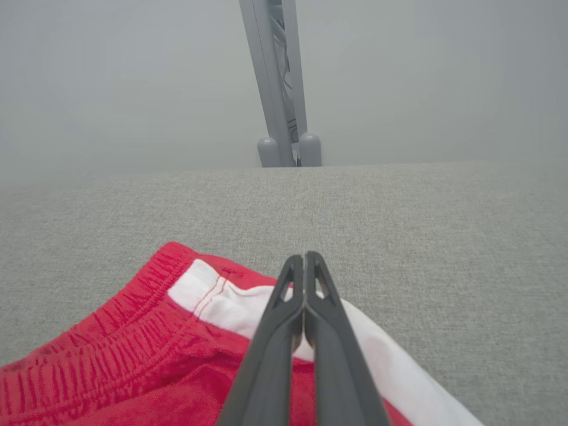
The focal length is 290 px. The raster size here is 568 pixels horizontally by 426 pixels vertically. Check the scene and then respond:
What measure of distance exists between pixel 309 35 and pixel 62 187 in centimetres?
36.2

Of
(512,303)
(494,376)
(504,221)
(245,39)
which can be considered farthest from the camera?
(245,39)

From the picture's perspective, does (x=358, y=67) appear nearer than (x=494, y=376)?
No

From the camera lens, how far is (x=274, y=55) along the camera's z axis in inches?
17.71

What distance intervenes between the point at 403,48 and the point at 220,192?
0.347m

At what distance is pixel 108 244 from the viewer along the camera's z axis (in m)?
0.212

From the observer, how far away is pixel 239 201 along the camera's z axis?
227 millimetres

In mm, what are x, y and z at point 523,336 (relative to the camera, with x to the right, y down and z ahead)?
(108, 56, 120)

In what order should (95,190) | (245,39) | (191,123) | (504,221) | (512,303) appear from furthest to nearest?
(191,123)
(245,39)
(95,190)
(504,221)
(512,303)

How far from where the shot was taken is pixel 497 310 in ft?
0.432

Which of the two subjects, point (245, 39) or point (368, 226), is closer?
point (368, 226)

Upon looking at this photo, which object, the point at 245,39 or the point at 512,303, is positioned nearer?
the point at 512,303

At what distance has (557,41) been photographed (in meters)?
0.360

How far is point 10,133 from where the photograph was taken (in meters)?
0.651

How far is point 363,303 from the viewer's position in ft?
0.476

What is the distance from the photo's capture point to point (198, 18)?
0.431m

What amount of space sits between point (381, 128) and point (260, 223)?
1.256 feet

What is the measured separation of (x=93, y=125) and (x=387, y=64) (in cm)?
55.0

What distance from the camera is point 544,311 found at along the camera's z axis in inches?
5.02

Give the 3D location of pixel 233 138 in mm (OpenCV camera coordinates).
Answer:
(-95, -138, 564)

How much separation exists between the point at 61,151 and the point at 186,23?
1.440 feet

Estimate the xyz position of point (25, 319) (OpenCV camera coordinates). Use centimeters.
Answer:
(-15.5, 6.3, 17.2)

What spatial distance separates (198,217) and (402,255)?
144mm
